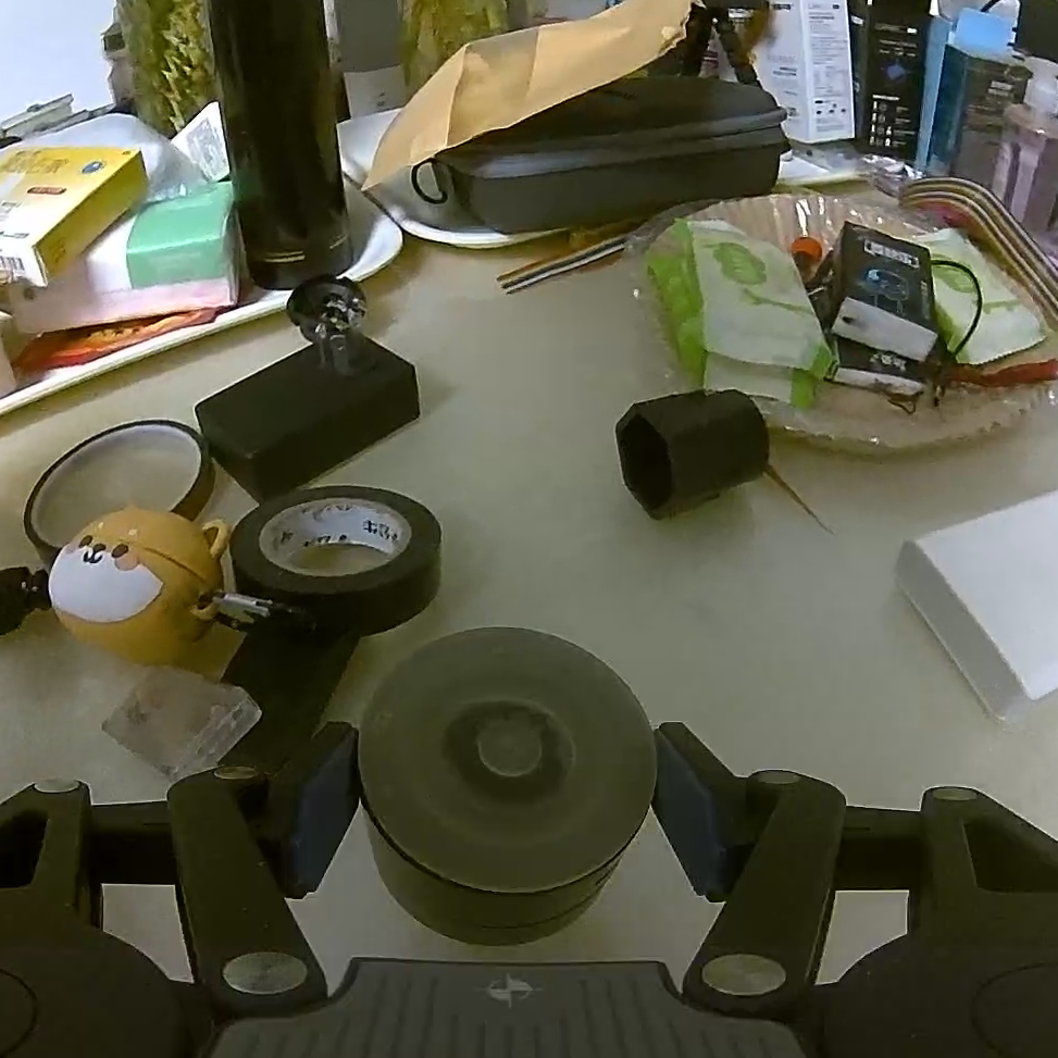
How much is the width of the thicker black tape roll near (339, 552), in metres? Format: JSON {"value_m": 0.072}
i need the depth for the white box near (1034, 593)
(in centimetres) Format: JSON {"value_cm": 25.0}
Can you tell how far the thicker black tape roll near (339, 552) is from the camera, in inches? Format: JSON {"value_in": 11.2}
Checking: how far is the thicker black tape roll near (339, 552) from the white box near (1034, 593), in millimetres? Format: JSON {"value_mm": 252}
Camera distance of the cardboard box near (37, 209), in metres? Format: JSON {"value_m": 0.356}
